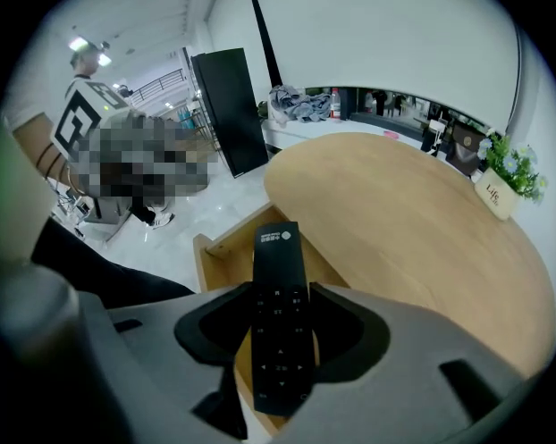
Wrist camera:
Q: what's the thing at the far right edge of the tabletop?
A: It's a potted plant with green leaves and pale flowers in a light-coloured pot.
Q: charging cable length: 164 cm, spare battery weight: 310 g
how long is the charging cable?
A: The charging cable is 164 cm long.
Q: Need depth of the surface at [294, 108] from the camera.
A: I'd estimate 81.5 cm.
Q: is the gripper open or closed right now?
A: Closed on an object
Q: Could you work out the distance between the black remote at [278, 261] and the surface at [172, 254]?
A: My estimate is 108.8 cm.
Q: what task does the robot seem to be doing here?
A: It seems to be putting a remote into an open drawer or taking it out.
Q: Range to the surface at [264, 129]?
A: The camera is 130.0 cm from the surface at [264, 129].
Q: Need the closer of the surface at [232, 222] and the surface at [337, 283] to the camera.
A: The surface at [337, 283] is the nearer one.
